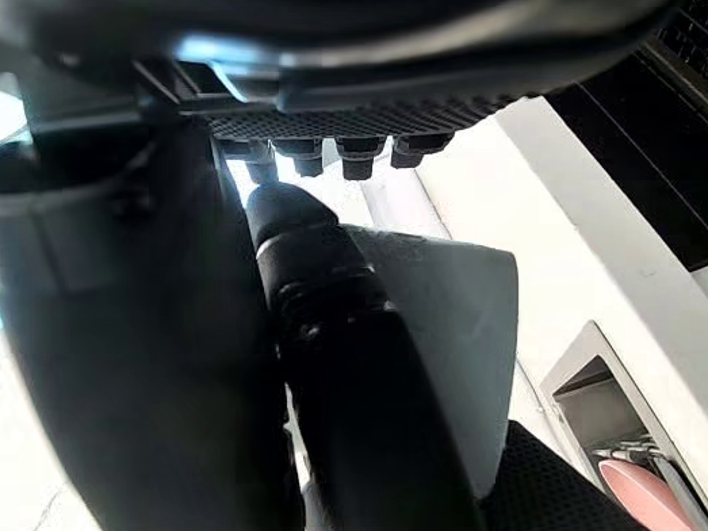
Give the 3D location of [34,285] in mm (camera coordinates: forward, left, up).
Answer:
(43, 35, -2)

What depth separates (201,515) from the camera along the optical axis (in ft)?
0.196

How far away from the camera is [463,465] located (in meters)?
0.064

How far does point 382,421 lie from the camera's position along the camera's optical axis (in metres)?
0.063

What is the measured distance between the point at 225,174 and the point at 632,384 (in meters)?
0.344

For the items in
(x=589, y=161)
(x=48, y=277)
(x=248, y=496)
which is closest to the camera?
(x=48, y=277)

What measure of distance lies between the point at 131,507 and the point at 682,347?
28.8 cm

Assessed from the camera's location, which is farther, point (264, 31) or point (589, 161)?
point (589, 161)

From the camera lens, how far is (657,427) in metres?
0.297

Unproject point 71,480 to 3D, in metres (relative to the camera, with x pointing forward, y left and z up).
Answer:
(0.051, 0.036, -0.027)

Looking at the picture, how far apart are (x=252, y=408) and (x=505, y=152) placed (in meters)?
0.344

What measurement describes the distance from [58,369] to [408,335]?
50 millimetres

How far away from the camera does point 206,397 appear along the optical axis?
0.185ft

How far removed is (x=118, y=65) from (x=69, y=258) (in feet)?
0.079

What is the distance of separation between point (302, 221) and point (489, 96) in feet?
0.135

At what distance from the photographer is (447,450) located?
63 mm

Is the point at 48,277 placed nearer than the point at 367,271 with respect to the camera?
Yes

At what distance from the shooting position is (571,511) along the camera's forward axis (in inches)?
3.02

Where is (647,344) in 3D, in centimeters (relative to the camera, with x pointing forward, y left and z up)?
(25.9, -17.7, -4.8)

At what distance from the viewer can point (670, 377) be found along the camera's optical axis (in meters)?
0.249

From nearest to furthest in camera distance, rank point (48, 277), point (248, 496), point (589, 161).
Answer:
point (48, 277) < point (248, 496) < point (589, 161)

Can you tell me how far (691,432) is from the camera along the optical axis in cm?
25.2

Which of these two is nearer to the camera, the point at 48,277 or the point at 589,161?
the point at 48,277
